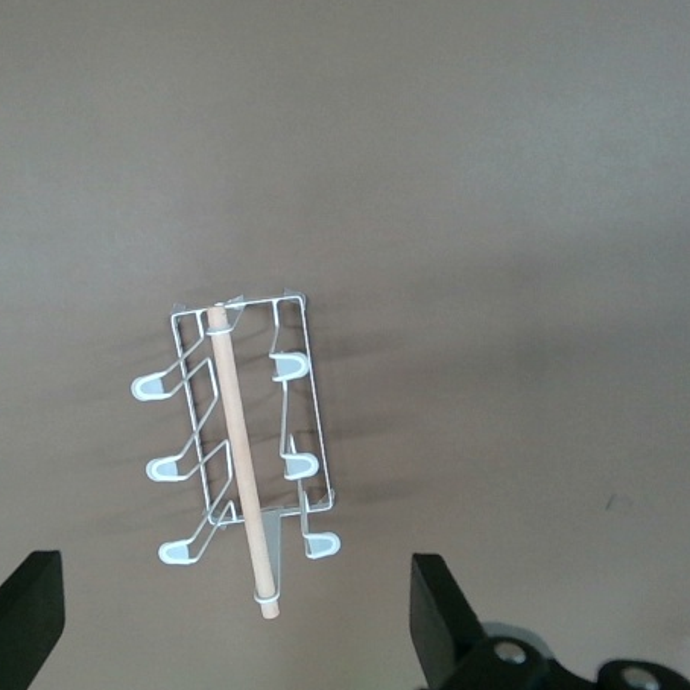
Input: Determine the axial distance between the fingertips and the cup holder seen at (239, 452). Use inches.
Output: Around 10.7 in
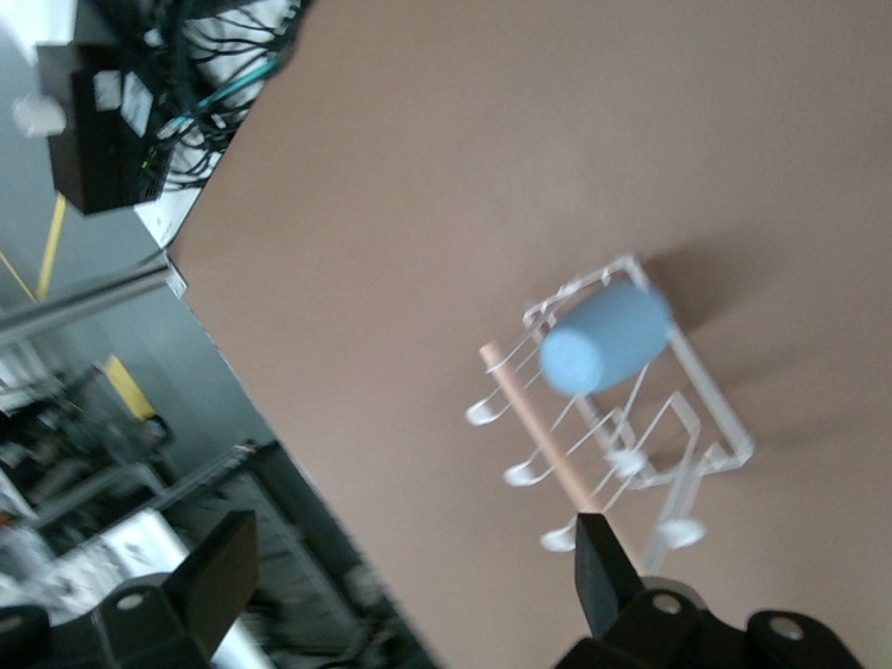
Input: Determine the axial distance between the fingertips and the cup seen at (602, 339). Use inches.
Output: Around 8.9 in
